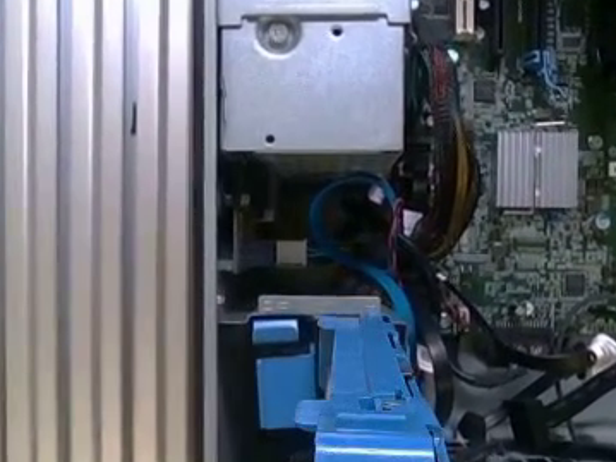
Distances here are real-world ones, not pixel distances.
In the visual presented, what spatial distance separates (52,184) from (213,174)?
212mm

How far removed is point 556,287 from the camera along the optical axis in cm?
37.3

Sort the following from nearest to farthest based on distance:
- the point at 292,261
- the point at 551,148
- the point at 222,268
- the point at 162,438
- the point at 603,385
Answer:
the point at 603,385 → the point at 222,268 → the point at 292,261 → the point at 551,148 → the point at 162,438

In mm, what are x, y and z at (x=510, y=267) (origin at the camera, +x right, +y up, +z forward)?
(112, -20, 373)

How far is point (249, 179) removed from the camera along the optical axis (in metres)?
0.267

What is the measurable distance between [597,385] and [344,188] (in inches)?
5.28

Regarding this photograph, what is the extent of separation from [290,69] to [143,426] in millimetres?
256

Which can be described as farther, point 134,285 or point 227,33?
point 134,285

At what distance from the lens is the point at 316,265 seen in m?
0.302

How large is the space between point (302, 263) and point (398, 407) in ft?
0.536

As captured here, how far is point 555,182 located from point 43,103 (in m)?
0.297

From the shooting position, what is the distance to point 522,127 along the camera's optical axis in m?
0.372

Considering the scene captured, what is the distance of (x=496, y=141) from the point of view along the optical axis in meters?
0.368

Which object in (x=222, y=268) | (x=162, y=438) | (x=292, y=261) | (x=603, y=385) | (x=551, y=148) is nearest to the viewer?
(x=603, y=385)

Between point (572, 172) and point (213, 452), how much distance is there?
9.68 inches

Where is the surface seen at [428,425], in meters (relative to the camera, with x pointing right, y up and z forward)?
(0.023, -0.037, 0.126)

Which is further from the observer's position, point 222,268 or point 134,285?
point 134,285

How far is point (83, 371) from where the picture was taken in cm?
40.1

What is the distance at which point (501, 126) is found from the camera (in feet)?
1.224

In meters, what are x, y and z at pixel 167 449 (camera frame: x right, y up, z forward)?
(-0.085, -0.131, 0.400)

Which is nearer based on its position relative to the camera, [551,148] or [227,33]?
[227,33]

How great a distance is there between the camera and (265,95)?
0.234 metres

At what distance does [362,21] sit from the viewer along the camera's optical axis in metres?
0.234
